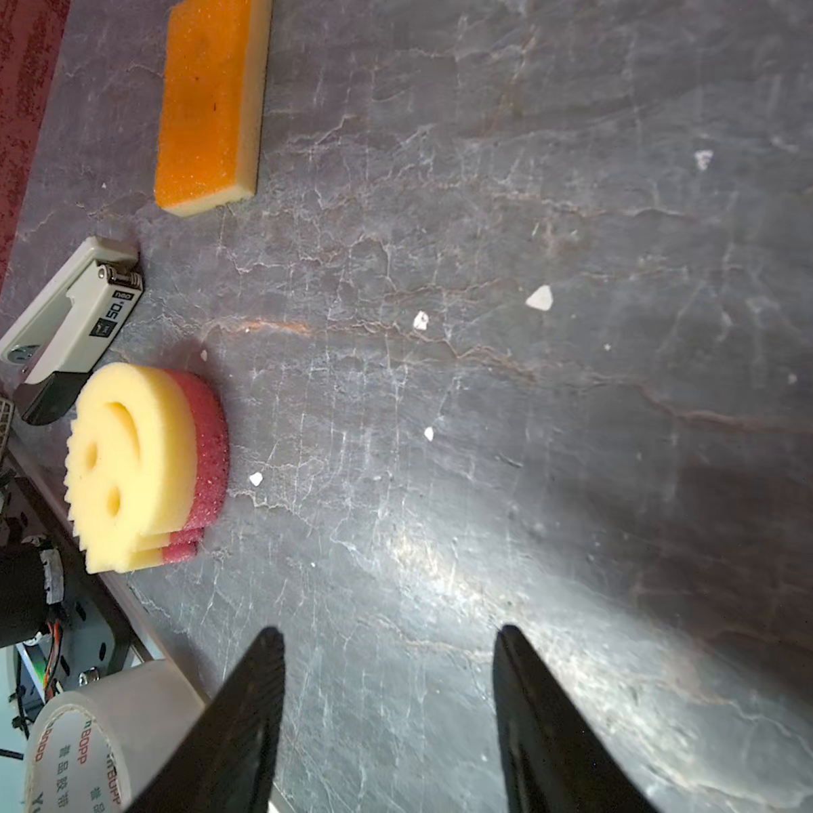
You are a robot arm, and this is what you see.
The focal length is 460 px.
Give the up/down error between the gripper's forward axis and the yellow sponge located at (206, 173), measured in the wrist camera view. Give it in mm. Answer: Up: 79 millimetres
tcp to the yellow sponge located at (206, 173) along the approach axis, how far
Give it in mm. Answer: 211 millimetres
By how much should the gripper move forward to bring its tips level with the round smiley sponge located at (148, 442)? Give it in mm. Answer: 129 millimetres
